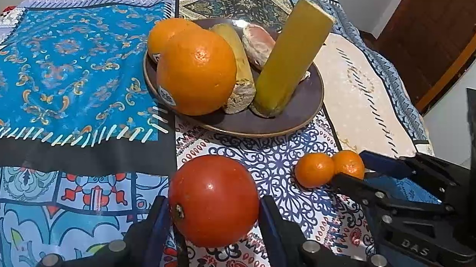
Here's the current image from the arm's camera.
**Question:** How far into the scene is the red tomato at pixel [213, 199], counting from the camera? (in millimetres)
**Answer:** 98 millimetres

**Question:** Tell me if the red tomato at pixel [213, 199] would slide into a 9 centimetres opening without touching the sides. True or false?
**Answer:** true

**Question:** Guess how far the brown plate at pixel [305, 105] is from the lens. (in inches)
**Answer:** 8.6 inches

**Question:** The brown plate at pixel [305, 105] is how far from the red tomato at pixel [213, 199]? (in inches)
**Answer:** 6.4 inches

